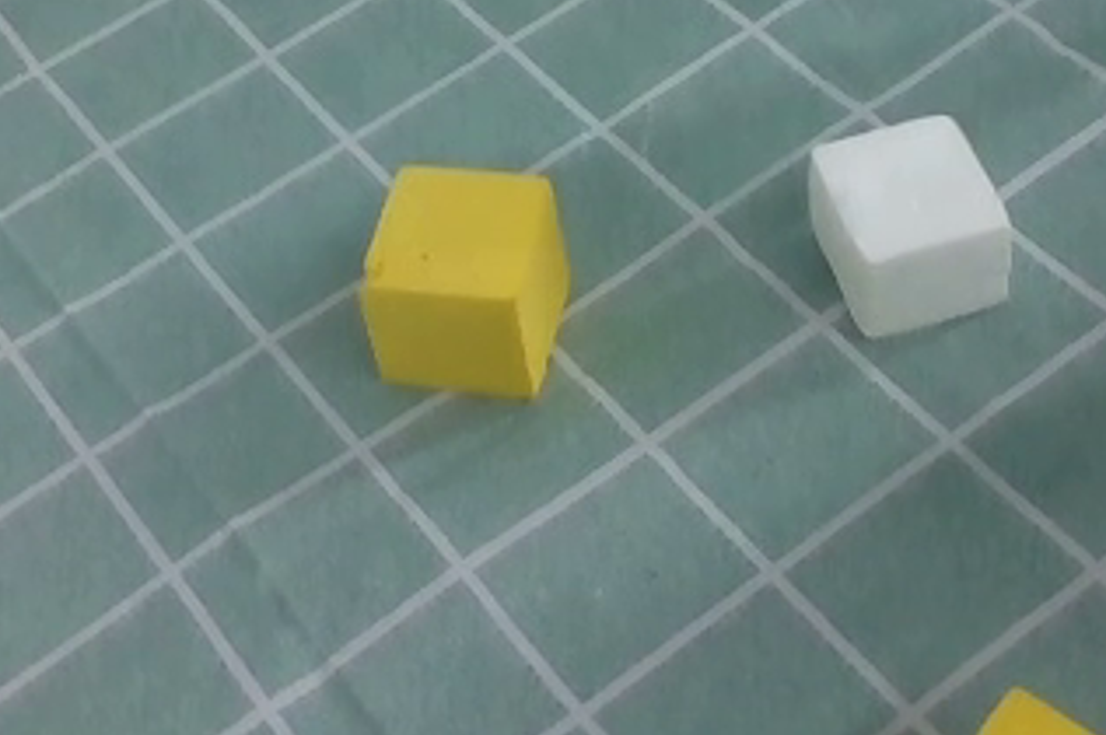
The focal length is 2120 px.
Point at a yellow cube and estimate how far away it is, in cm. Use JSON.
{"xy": [467, 278], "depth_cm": 45.4}
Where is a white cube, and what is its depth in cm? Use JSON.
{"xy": [908, 215], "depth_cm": 45.2}
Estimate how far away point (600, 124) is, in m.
0.532
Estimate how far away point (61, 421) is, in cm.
49.2
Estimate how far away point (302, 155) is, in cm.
54.1
